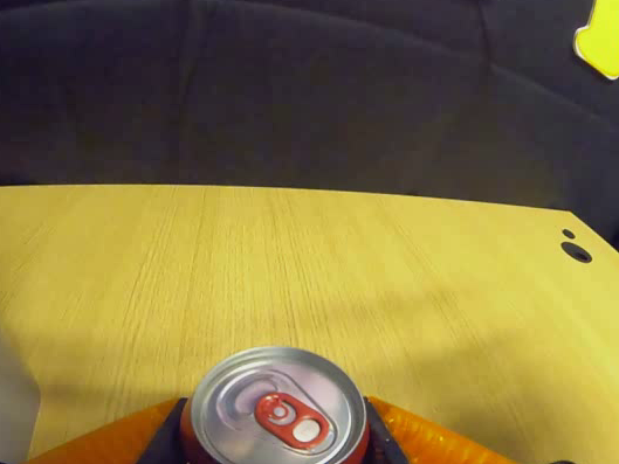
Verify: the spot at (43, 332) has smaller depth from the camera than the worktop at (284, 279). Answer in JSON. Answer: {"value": true}
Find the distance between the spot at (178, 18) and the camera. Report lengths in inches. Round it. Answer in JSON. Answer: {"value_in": 11}
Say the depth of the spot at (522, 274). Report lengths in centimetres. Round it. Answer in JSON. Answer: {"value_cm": 38}
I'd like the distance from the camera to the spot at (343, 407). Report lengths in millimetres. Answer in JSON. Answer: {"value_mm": 112}
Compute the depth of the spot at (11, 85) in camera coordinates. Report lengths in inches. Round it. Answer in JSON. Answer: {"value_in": 11}
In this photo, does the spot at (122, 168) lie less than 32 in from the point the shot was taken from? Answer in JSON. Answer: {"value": true}
